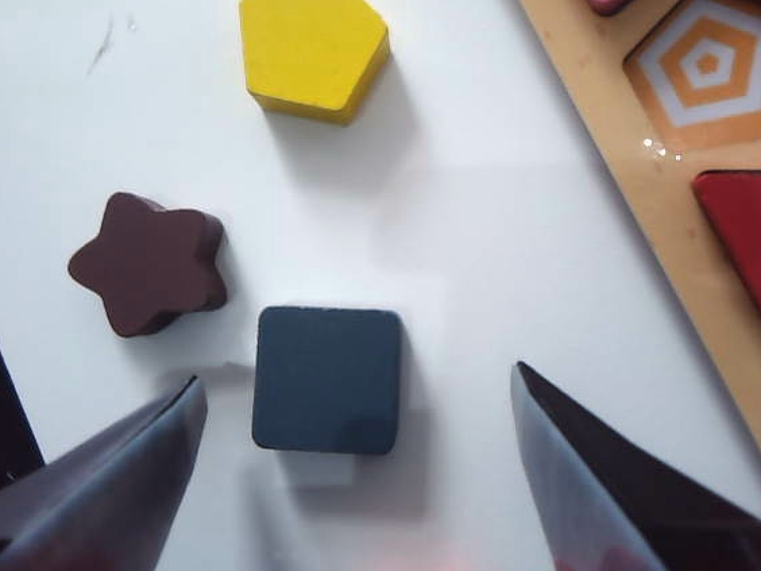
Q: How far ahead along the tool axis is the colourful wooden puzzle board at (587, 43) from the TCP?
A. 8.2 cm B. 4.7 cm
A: A
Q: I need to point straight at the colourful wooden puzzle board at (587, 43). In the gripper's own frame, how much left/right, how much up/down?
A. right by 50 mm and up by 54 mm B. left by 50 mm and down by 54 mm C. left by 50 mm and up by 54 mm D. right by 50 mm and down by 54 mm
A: A
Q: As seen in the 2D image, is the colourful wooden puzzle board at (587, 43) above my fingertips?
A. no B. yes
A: B
